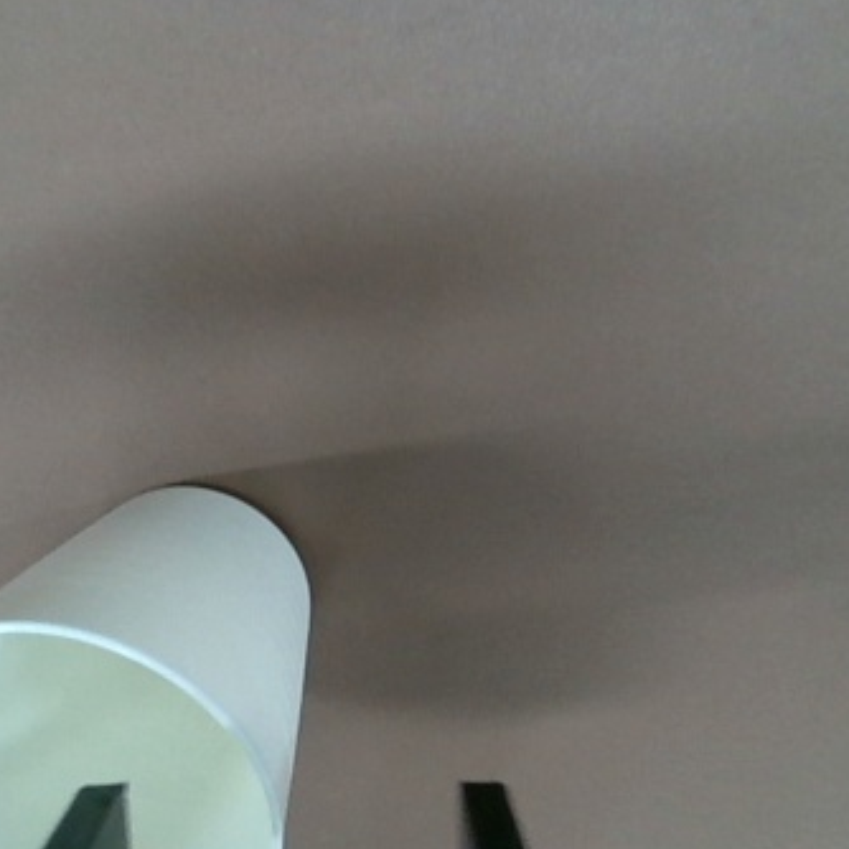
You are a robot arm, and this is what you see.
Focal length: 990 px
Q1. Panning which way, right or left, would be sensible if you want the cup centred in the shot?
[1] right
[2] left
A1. 2

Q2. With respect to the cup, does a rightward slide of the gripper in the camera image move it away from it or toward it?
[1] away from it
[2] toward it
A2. 1

